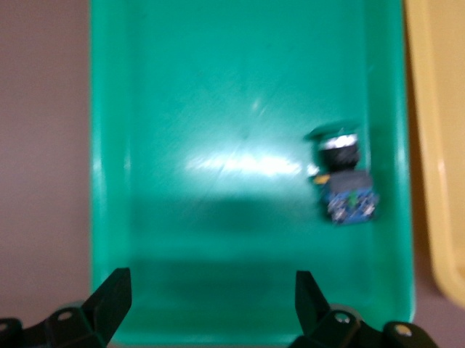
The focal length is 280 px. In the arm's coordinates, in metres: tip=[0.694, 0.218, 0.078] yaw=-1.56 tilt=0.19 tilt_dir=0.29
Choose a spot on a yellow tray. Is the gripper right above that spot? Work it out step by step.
Yellow tray: pixel (434, 21)
Spot straight below the gripper: (226, 250)
Error right in the picture ≈ 0.184 m
Error up in the picture ≈ 0.194 m
Picture right, in the arm's axes = (cos(yaw), sin(yaw)) = (cos(-1.56), sin(-1.56)) = (0.011, -1.000)
Picture up, in the arm's axes = (-sin(yaw), cos(yaw)) = (1.000, 0.011)
Move = error right × picture right + error up × picture up = 0.184 × (0.011, -1.000) + 0.194 × (1.000, 0.011) = (0.196, -0.182) m
Goal = tip + move = (0.694, 0.218) + (0.196, -0.182) = (0.890, 0.036) m
Length of the move = √(0.196² + (-0.182)²) = 0.267 m
Lined up (within 0.02 m)? 0.267 ≥ 0.02, so no
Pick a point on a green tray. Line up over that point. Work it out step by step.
Green tray: pixel (212, 90)
Spot straight below the gripper: (226, 250)
Error right in the picture ≈ -0.010 m
Error up in the picture ≈ 0.140 m
Picture right, in the arm's axes = (cos(yaw), sin(yaw)) = (cos(-1.56), sin(-1.56)) = (0.011, -1.000)
Picture up, in the arm's axes = (-sin(yaw), cos(yaw)) = (1.000, 0.011)
Move = error right × picture right + error up × picture up = -0.010 × (0.011, -1.000) + 0.140 × (1.000, 0.011) = (0.140, 0.012) m
Goal = tip + move = (0.694, 0.218) + (0.140, 0.012) = (0.834, 0.230) m
Length of the move = √(0.140² + 0.012²) = 0.141 m
Lined up to begin with (within 0.02 m)? 0.141 ≥ 0.02, so no
